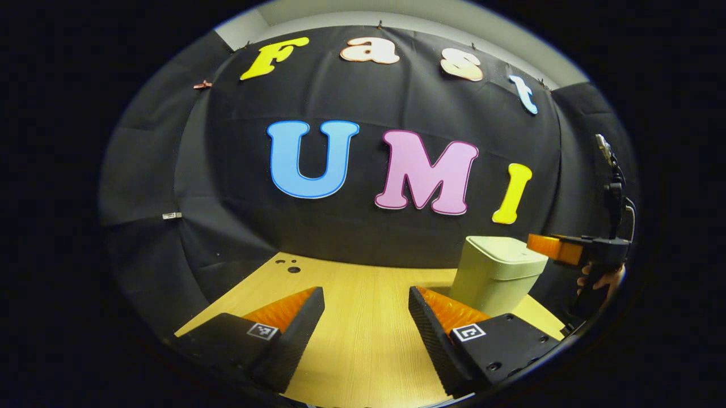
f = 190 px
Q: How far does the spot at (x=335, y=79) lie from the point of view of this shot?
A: 50.4 centimetres
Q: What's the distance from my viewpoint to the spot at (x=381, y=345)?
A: 32.8 centimetres
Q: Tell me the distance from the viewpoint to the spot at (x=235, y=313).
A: 34.1 centimetres
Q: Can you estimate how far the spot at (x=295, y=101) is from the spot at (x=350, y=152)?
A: 32.3 centimetres
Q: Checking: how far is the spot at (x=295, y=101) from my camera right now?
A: 53.2 centimetres
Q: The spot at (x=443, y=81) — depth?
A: 47.6 centimetres
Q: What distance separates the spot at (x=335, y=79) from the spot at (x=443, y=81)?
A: 40.9 centimetres
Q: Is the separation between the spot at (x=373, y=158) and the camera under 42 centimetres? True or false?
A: false
